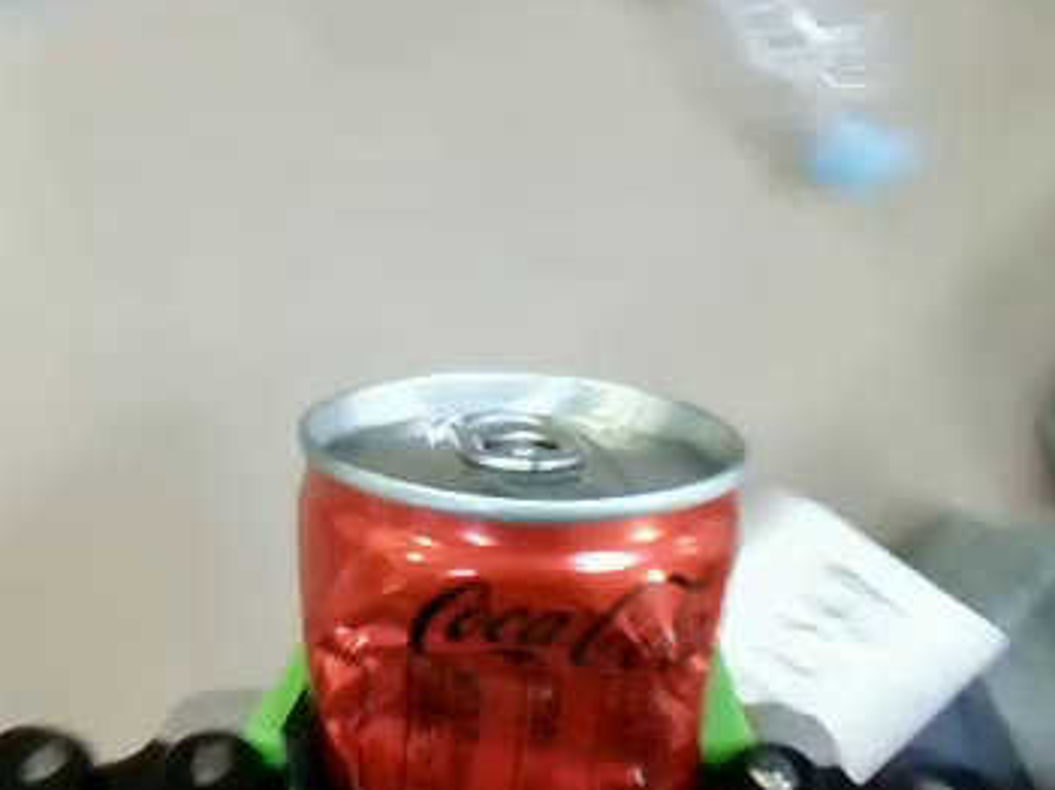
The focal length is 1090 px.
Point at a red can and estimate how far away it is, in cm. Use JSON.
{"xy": [513, 535], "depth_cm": 10.6}
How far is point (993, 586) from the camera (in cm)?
34.8
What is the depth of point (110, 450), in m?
0.338
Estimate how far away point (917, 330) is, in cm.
43.1
